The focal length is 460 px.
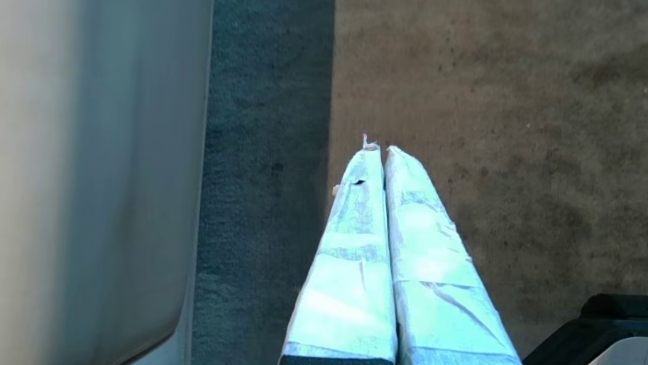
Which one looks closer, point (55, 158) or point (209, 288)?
point (55, 158)

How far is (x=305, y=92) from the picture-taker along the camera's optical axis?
0.657 metres

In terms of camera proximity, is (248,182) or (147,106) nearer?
(147,106)

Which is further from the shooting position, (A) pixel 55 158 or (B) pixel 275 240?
(B) pixel 275 240

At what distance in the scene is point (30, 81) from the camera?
227 mm

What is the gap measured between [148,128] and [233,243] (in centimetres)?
34.7

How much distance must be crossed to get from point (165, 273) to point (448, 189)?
15.48 inches

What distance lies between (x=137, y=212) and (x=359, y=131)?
0.390 metres

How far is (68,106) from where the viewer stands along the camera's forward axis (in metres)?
0.239

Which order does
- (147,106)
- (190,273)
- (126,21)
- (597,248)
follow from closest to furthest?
(126,21) → (147,106) → (190,273) → (597,248)

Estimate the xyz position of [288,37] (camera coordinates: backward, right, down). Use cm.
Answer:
(-66.5, -5.1, -20.8)

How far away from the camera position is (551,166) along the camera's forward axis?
625mm

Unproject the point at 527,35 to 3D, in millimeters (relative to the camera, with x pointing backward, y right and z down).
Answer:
(-642, 289, -209)

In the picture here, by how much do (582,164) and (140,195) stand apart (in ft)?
1.878

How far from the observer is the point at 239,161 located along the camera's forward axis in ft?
2.147

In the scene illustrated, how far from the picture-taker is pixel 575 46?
0.636 meters

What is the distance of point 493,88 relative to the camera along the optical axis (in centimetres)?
63.9

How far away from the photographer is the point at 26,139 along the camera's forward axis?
227mm

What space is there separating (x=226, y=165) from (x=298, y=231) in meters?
0.139

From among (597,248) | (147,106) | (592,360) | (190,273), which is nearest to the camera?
(147,106)

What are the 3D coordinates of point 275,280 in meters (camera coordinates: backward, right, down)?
(-0.637, -0.066, 0.136)

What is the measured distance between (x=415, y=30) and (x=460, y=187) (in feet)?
0.757

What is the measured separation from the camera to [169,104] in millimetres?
355
